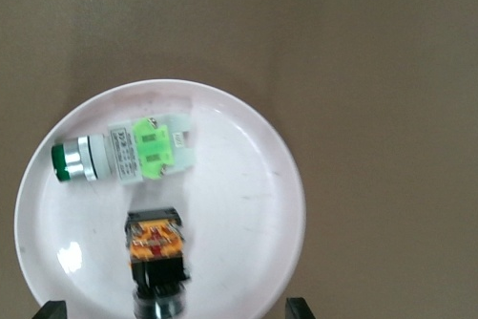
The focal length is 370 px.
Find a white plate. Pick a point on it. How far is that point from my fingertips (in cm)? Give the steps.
Where the fingertips would meet: at (179, 307), depth ≈ 16.4 cm
White plate: at (239, 201), depth ≈ 25.8 cm
Ahead = object depth − fingertip depth = 25.8 − 16.4 = 9.4 cm
Right of the fingertips ≈ 3.6 cm
Down from the fingertips ≈ -3.9 cm
Total distance = √(ahead² + right² + down²) = √(9.4² + 3.6² + (-3.9)²) = 10.8 cm
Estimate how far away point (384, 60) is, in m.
0.268
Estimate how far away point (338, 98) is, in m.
0.265
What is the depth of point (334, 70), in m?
0.261
